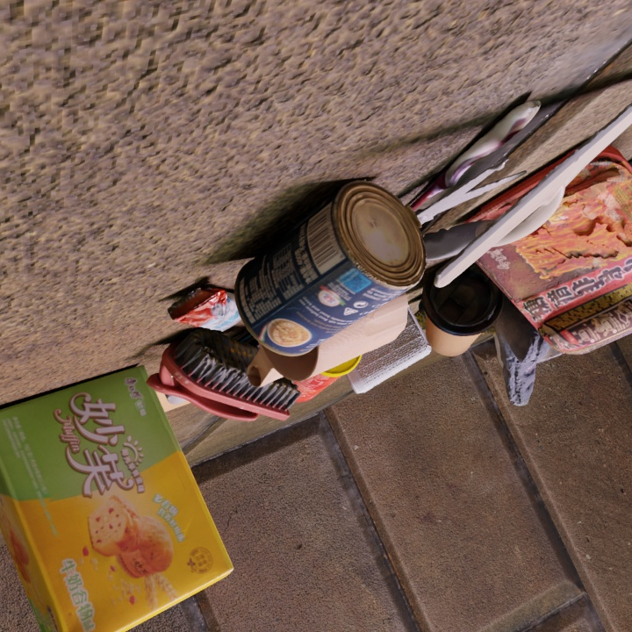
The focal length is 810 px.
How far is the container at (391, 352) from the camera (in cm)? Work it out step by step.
Opposite edges: (420, 325), (356, 393)
True size across the view: about 12.4 cm
Size in the image = sqrt((420 - 356)^2 + (393 - 325)^2) = 93 px
Depth = focal length * true size / size in the image = 810 * 12.4 / 93 = 108.0 cm
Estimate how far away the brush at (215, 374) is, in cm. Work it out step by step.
Opposite edges: (163, 351), (294, 404)
True size across the view: about 12.9 cm
Size in the image = sqrt((294 - 163)^2 + (404 - 351)^2) = 141 px
Depth = focal length * true size / size in the image = 810 * 12.9 / 141 = 74.1 cm
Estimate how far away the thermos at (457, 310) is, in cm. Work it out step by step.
Opposite edges: (440, 265), (440, 354)
True size across the view: about 10.8 cm
Size in the image = 354 - 265 = 89 px
Depth = focal length * true size / size in the image = 810 * 10.8 / 89 = 98.3 cm
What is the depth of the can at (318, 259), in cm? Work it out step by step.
Opposite edges: (256, 340), (412, 212)
True size across the view: about 13.0 cm
Size in the image = sqrt((412 - 256)^2 + (340 - 212)^2) = 202 px
Depth = focal length * true size / size in the image = 810 * 13.0 / 202 = 52.1 cm
